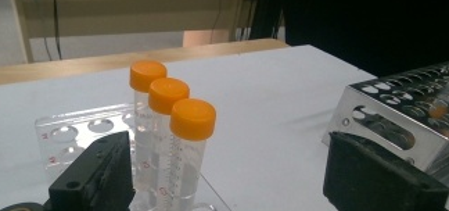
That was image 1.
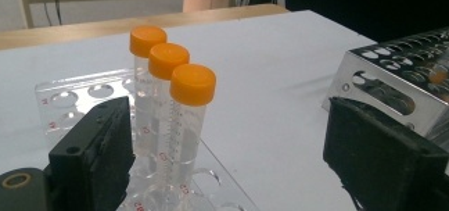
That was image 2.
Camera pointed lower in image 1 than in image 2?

no

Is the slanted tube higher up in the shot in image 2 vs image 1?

yes

